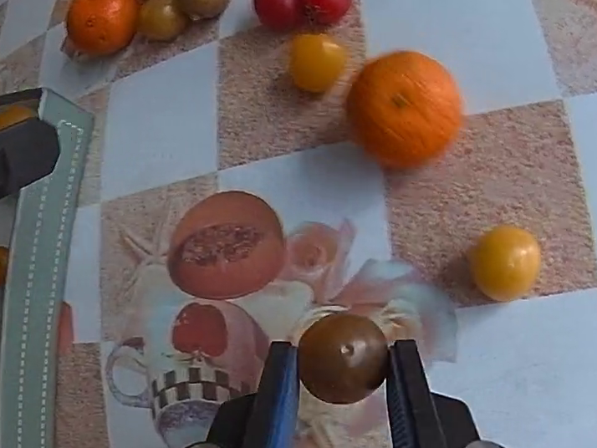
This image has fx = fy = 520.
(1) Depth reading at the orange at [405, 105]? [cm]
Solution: 14.5 centimeters from the camera.
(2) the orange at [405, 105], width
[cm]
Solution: Looks like 3.5 centimeters.
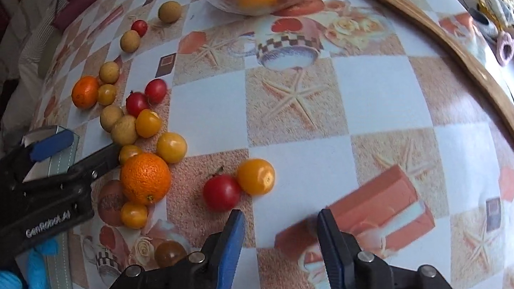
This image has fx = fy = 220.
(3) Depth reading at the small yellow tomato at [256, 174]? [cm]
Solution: 11.9 centimeters from the camera.
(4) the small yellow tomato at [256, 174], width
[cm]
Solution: Looks like 2.2 centimeters.
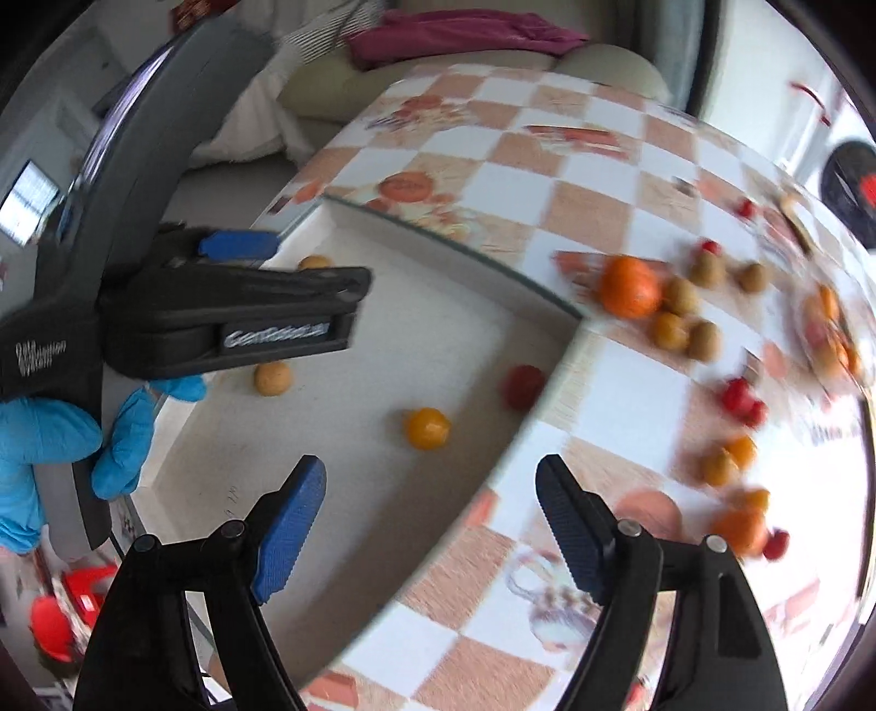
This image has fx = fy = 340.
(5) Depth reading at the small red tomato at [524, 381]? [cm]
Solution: 17.9 centimeters from the camera.
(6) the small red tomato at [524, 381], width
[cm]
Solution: Looks like 2.1 centimeters.
